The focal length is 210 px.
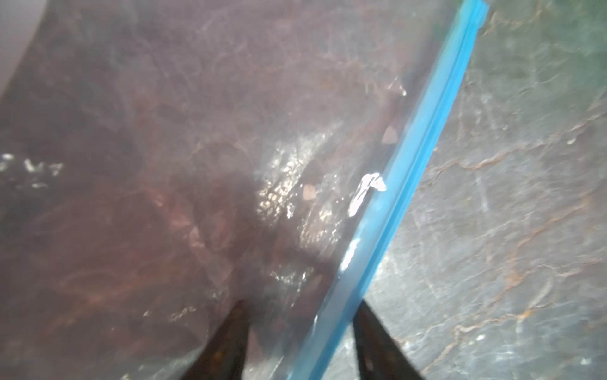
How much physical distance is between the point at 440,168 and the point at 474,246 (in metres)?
0.049

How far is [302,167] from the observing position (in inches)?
3.77

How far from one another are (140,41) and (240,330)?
0.106 m

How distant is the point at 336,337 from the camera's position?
0.103 m

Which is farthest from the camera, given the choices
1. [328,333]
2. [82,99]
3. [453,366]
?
[453,366]

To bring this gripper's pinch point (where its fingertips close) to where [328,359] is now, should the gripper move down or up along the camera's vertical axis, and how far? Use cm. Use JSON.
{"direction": "down", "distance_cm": 2.7}

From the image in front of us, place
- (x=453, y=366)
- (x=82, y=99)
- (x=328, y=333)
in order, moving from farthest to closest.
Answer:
(x=453, y=366), (x=328, y=333), (x=82, y=99)

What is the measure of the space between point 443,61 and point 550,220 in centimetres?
11.8

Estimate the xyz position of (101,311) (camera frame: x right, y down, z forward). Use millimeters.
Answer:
(-79, 45, 84)

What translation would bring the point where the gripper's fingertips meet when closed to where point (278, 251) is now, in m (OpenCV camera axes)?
(-0.011, -0.024, 0.001)

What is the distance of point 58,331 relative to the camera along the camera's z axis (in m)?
0.081

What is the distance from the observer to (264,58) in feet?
0.290

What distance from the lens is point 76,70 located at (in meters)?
0.075

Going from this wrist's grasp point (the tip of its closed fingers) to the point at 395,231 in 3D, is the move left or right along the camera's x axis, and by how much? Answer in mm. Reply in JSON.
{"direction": "right", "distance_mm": 48}

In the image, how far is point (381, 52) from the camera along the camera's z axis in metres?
0.099

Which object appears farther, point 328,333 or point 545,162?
point 545,162

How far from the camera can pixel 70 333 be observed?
3.23 inches

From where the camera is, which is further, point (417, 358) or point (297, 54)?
point (417, 358)

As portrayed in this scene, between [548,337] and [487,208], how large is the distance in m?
0.102

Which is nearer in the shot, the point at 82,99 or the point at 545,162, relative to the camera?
the point at 82,99

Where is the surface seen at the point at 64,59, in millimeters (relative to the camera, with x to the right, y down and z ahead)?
(-83, -42, 74)

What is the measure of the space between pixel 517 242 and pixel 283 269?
5.57 inches

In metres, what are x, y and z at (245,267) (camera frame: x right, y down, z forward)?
(-0.025, 0.032, 0.094)

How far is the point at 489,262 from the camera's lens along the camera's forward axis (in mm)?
124

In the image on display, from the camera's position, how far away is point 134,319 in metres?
0.086

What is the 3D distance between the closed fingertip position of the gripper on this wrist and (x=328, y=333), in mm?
21

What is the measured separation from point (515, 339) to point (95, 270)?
0.229m
